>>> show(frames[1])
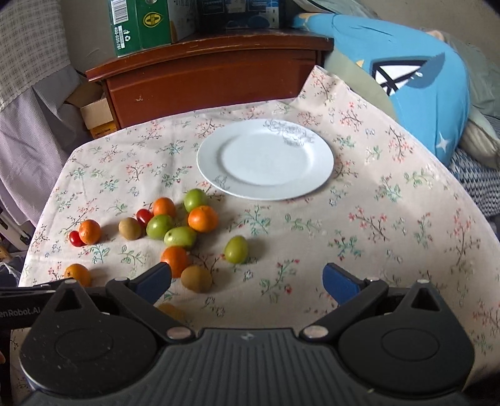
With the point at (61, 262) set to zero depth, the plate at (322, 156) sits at one hundred one millimetres.
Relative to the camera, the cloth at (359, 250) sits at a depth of two hundred thirty-seven millimetres.
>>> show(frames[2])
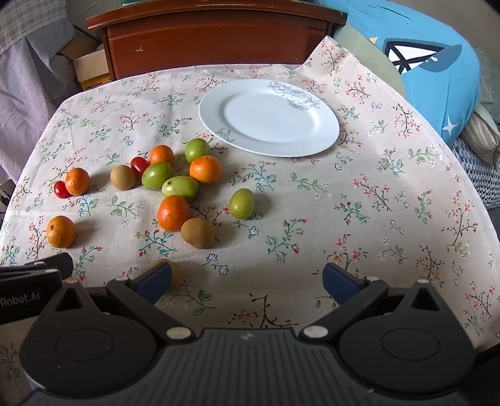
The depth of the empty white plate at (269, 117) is three hundred twenty-one millimetres.
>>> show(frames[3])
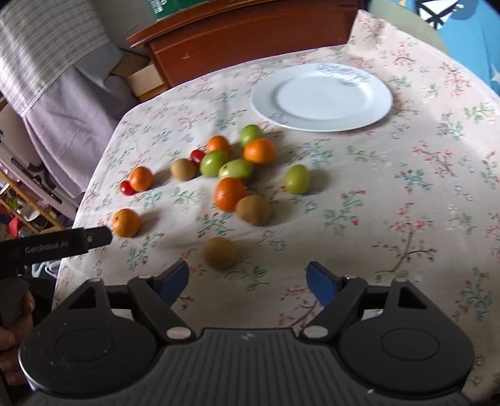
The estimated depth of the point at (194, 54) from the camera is three hundred eighty-seven millimetres.
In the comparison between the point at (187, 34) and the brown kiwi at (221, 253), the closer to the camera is the brown kiwi at (221, 253).
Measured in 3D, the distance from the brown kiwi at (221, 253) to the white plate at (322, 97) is two hundred sixty millimetres.
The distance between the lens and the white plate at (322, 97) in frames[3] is two hundred ninety-four millimetres.
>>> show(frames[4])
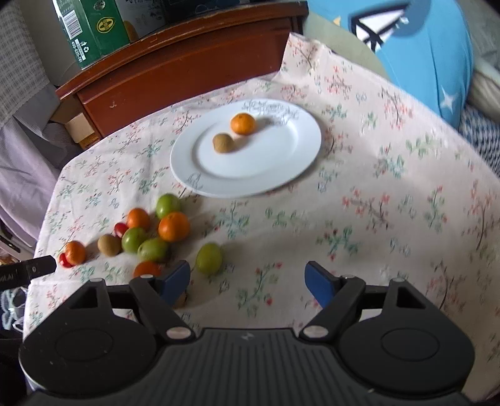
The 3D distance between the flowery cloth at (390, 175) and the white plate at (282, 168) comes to one hundred thirty-three millimetres.
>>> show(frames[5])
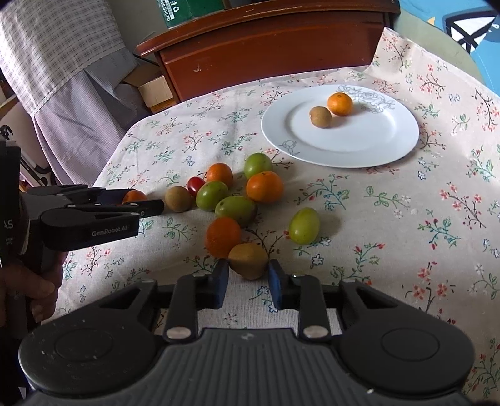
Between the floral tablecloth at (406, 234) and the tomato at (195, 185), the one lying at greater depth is the tomato.
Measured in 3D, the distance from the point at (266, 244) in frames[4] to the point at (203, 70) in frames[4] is three hundred forty-five millimetres.
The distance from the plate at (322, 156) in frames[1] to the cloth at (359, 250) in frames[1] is one hundred sixty-three millimetres.
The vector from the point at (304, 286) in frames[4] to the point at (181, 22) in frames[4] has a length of four hundred forty-four millimetres.
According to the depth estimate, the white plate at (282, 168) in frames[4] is two hundred sixty-three millimetres from the camera.
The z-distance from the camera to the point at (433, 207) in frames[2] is two hundred forty millimetres.
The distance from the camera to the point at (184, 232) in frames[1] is two hundred thirty-nine millimetres.
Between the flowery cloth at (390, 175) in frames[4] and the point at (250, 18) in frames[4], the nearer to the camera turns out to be the flowery cloth at (390, 175) in frames[4].
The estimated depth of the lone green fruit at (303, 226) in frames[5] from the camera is one hundred sixty-nine millimetres.
